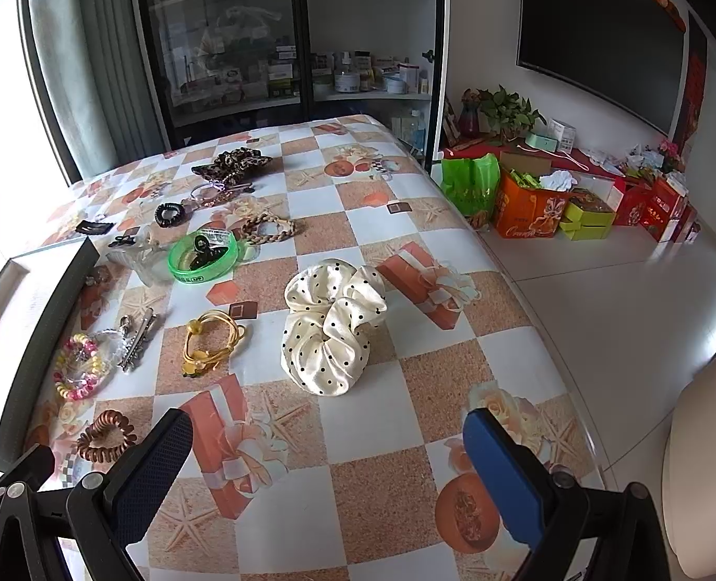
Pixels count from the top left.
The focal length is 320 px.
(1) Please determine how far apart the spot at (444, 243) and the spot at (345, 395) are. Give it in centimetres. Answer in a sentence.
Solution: Going straight from the spot at (444, 243) to the spot at (345, 395) covers 18.2 centimetres.
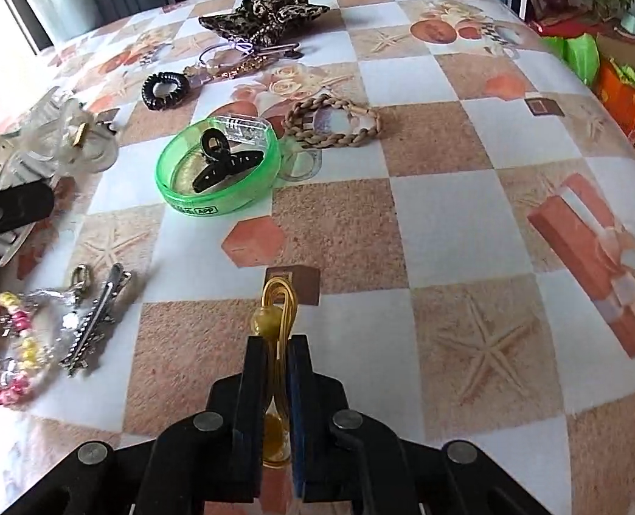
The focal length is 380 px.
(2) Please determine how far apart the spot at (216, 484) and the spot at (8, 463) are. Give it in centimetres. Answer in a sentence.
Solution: Going straight from the spot at (216, 484) to the spot at (8, 463) covers 16.9 centimetres.
